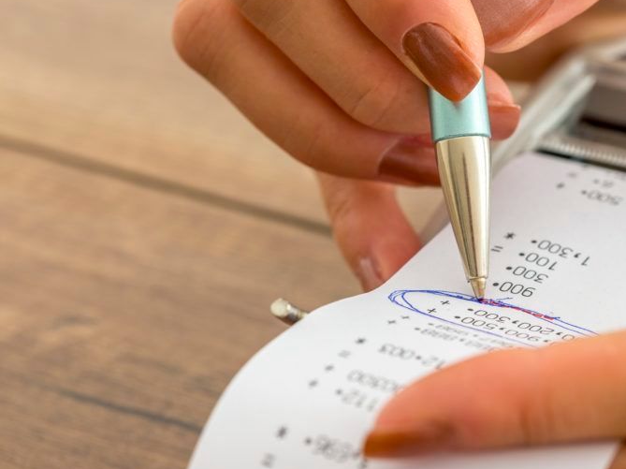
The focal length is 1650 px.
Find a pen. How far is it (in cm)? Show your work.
Position in the image: (466, 174)
Endpoints: (458, 103), (477, 297)
Apparent span = sqrt((477 - 458)^2 + (297 - 103)^2) = 195 px
True span: about 3.2 cm
Depth = focal length * true span / apparent span = 1650 * 3.2 / 195 = 27.1 cm
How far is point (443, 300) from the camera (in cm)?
25.6
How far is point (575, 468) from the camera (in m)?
0.21
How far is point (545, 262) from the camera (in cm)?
26.8
